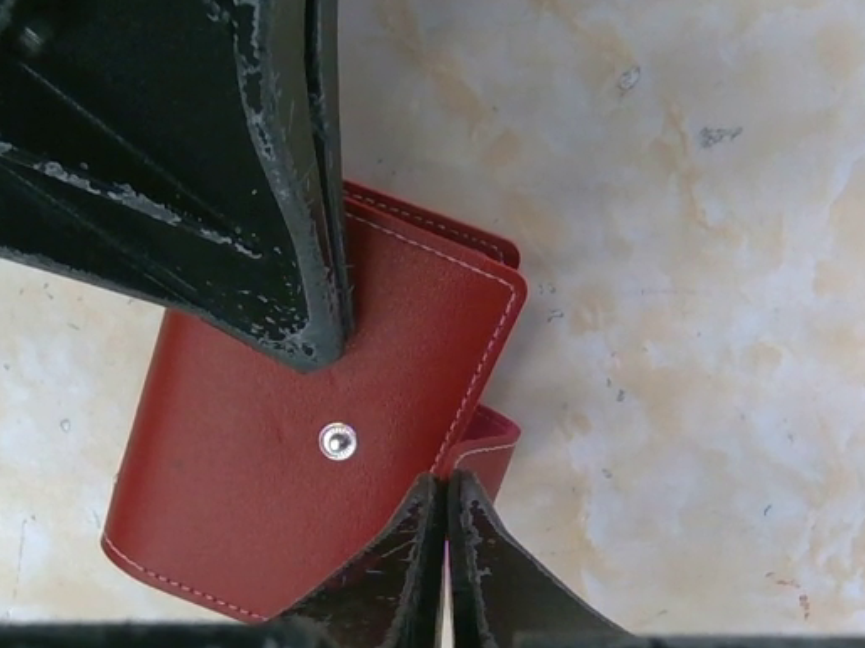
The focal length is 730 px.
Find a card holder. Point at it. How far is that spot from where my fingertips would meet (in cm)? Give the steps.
Where the fingertips would meet: at (448, 485), depth ≈ 14.9 cm
Card holder: at (276, 459), depth ≈ 16.7 cm
Ahead = object depth - fingertip depth = 16.7 - 14.9 = 1.8 cm
Right of the fingertips ≈ -4.0 cm
Down from the fingertips ≈ -0.3 cm
Total distance = √(ahead² + right² + down²) = √(1.8² + (-4.0)² + (-0.3)²) = 4.4 cm
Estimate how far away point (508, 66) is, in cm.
16.7
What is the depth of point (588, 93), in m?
0.170
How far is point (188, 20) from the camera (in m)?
0.088
